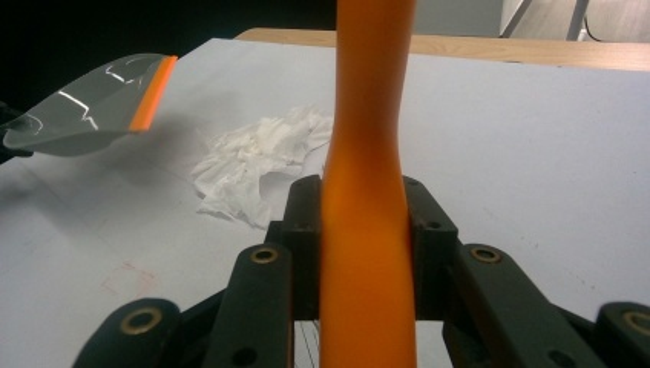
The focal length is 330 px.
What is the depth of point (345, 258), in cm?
7.6
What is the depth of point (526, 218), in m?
0.228
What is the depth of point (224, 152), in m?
0.323
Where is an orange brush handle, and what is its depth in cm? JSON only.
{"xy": [367, 272], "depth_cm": 7.3}
